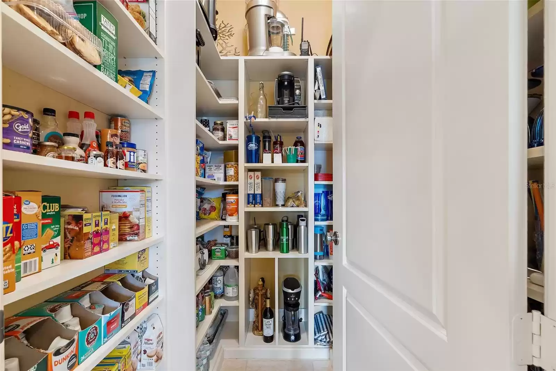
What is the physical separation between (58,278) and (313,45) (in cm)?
227

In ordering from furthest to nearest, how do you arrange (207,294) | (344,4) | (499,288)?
(207,294) → (344,4) → (499,288)

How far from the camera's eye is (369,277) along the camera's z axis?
81cm

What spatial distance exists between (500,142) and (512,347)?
0.33 m

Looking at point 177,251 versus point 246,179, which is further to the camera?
point 246,179

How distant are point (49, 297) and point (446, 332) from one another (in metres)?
1.16

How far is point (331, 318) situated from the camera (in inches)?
78.4

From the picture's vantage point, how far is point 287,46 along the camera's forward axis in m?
1.89

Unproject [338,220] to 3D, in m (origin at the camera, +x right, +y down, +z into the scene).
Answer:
(0.27, 0.16, 1.07)

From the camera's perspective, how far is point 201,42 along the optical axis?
4.66ft

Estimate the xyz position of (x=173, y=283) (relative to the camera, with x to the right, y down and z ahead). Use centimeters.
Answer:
(-49, 46, 113)

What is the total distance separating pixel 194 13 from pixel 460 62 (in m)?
1.15

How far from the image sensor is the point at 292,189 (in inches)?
85.7

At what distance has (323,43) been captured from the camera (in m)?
2.11

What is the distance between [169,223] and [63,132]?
52 cm

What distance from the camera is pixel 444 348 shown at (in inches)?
20.1

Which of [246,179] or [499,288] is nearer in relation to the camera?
[499,288]

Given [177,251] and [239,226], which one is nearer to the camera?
[177,251]

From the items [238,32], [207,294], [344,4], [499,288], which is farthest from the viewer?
[238,32]

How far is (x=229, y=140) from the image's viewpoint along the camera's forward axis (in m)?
1.85

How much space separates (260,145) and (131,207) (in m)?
1.19

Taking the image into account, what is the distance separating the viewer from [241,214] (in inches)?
71.2

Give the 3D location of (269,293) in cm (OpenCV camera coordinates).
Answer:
(-7, 92, 205)
